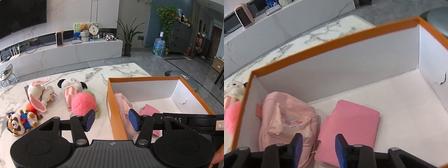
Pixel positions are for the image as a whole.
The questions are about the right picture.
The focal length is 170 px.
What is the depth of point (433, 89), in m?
0.250
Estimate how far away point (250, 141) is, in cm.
20.6
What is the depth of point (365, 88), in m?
0.311
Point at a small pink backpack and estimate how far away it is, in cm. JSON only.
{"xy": [285, 119], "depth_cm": 23.8}
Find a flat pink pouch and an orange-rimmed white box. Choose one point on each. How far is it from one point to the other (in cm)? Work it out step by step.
Flat pink pouch: at (351, 119), depth ≈ 24.6 cm
Orange-rimmed white box: at (336, 42), depth ≈ 24.1 cm
Gap in the image plane ≈ 11.6 cm
Depth gap = 24.6 - 24.1 = 0.5 cm
Straight-line distance = √(gap in the image plane² + depth gap²) = √(11.6² + 0.5²) = 11.6 cm
